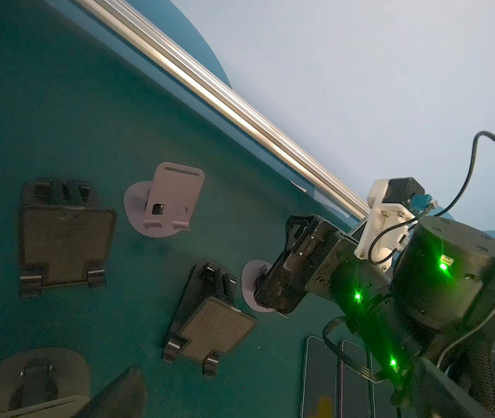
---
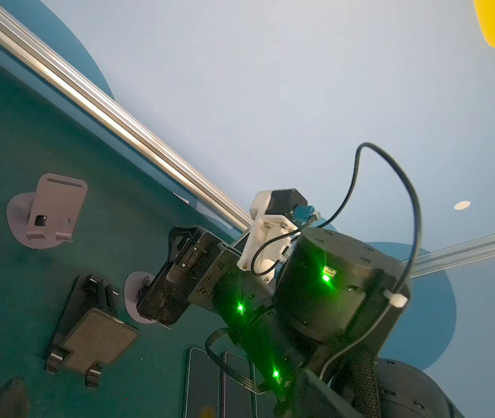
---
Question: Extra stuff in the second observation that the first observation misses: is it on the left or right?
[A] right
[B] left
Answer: [A]

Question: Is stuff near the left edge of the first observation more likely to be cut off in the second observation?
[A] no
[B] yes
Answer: [B]

